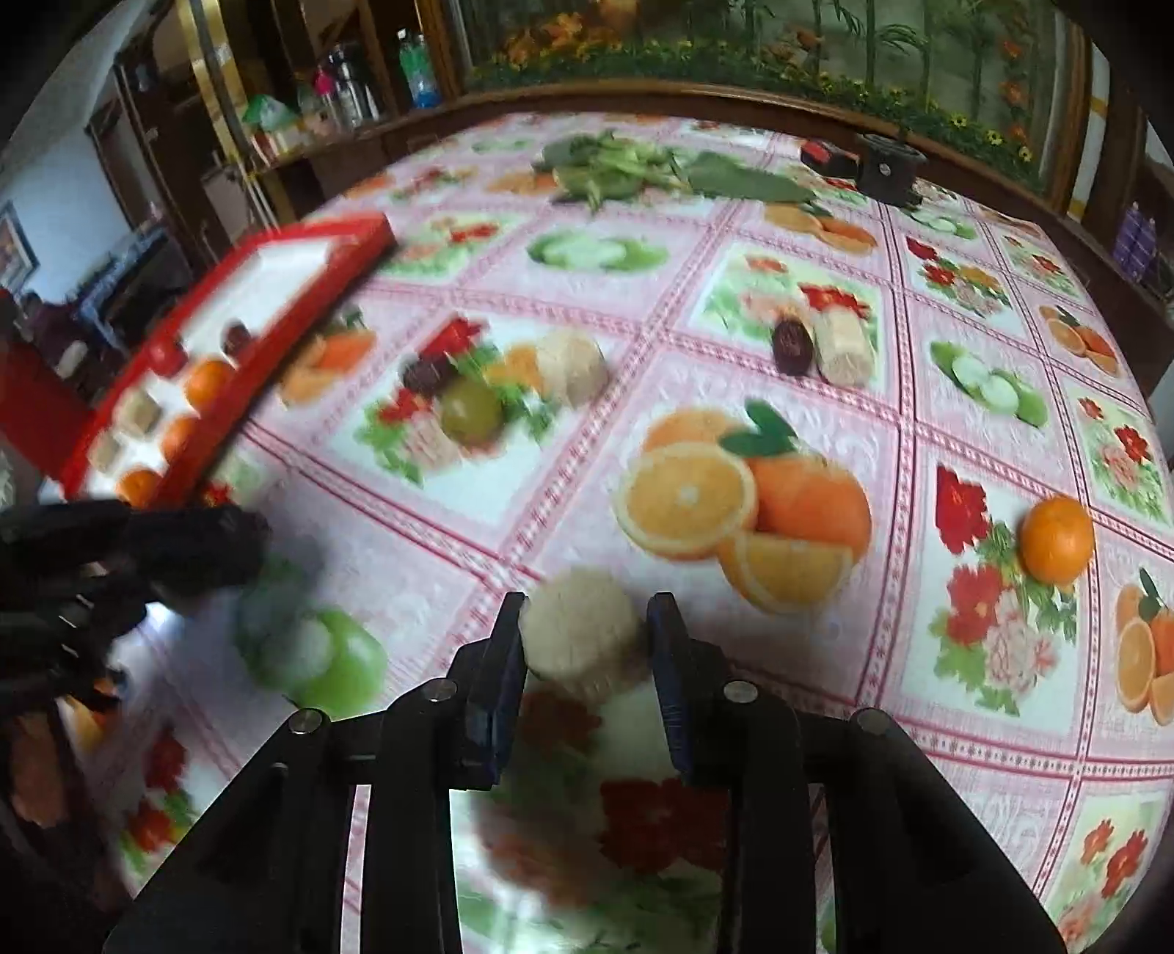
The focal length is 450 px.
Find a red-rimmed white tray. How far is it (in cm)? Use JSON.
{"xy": [283, 279], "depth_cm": 28.6}
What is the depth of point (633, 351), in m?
0.19
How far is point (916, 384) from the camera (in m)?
0.17
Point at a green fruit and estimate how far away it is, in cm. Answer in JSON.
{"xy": [470, 405], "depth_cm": 15.8}
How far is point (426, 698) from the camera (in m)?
0.07
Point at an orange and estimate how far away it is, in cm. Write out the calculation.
Location: (682, 498)
Opposite edges: (613, 501), (756, 501)
Apparent size = 756 - 613 = 143 px
Actual size ≈ 4.9 cm
Distance from the camera = focal length × actual size / apparent size = 450 × 4.9 / 143 = 15.4 cm
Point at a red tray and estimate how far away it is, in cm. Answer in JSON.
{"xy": [352, 266], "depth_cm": 24.4}
